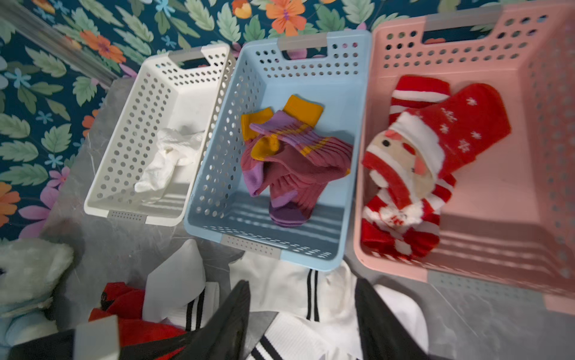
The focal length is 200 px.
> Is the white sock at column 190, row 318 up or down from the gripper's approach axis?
Move down.
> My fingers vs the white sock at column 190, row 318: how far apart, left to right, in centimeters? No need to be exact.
Around 16 cm left.
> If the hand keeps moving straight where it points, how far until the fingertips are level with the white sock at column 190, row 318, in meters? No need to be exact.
0.12 m in the pointing direction.
